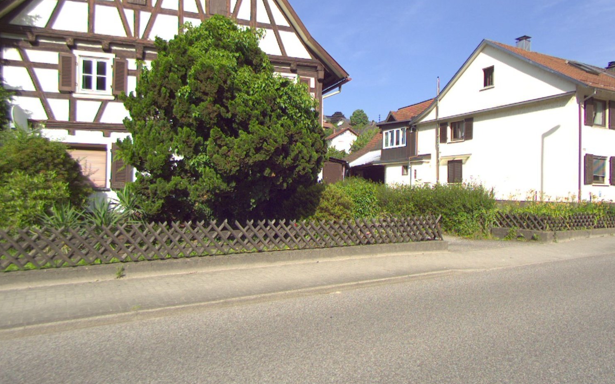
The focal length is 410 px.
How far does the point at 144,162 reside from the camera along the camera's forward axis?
7220 mm

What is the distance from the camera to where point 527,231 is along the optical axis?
37.9 feet

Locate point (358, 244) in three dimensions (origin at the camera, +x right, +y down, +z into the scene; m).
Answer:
(0.96, 0.96, 7.81)

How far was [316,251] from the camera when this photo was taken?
7.38 metres

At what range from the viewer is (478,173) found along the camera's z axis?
22.7 meters

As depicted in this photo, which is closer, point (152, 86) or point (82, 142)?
point (152, 86)

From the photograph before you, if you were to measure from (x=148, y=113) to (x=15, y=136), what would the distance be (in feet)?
11.7

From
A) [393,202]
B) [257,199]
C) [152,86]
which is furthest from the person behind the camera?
[393,202]

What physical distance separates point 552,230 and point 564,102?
32.5 ft

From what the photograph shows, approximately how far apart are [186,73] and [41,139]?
441 centimetres

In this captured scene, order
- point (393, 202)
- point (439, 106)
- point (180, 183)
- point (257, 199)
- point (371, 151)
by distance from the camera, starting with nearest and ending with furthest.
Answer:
1. point (180, 183)
2. point (257, 199)
3. point (393, 202)
4. point (439, 106)
5. point (371, 151)

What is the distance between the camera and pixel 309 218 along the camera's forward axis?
7.32 meters

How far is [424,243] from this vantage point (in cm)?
881

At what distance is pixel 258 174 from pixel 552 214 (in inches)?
340

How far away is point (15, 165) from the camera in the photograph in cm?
822

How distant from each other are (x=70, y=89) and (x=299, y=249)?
306 inches

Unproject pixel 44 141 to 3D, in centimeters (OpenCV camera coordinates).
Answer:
(-578, -107, 870)

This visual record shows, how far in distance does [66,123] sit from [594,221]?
15708 mm

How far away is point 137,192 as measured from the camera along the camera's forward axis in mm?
7718

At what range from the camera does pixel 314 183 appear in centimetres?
943

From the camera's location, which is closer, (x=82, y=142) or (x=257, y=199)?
(x=257, y=199)

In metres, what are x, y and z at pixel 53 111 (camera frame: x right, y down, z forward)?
(-6.64, -2.02, 10.35)

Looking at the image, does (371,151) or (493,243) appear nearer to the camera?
(493,243)
